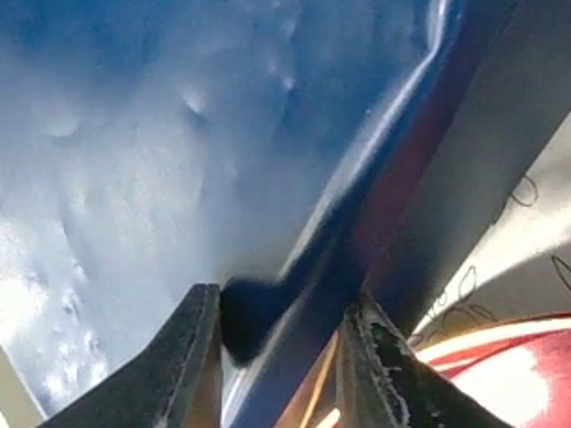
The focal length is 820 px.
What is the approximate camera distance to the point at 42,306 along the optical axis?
202mm

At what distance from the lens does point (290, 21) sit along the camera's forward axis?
0.375 ft

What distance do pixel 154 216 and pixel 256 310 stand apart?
0.104 feet

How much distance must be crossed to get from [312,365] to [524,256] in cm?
6.1

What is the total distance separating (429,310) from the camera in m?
0.20

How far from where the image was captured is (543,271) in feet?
0.57

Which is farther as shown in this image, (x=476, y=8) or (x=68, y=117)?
(x=68, y=117)

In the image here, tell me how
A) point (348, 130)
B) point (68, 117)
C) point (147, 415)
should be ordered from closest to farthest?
1. point (147, 415)
2. point (348, 130)
3. point (68, 117)

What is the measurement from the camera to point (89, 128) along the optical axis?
0.543 feet

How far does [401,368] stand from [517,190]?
0.268ft

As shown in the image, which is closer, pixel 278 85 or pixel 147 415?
pixel 147 415

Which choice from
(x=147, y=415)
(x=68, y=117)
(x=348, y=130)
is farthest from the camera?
(x=68, y=117)

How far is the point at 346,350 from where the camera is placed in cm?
11.9

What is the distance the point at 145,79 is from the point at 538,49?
0.07 meters

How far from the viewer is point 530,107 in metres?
0.14

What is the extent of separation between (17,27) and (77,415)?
0.378 ft

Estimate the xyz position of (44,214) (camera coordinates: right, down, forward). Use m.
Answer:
(-0.056, 0.000, 0.189)

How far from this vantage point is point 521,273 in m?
0.18

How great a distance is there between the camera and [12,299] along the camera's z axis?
0.703 feet

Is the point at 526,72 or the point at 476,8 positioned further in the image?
the point at 526,72

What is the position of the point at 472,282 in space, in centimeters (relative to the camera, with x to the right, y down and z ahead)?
(4.3, 1.6, 18.7)

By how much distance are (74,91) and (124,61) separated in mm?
22

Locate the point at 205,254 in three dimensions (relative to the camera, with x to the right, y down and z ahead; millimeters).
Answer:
(-14, 7, 144)
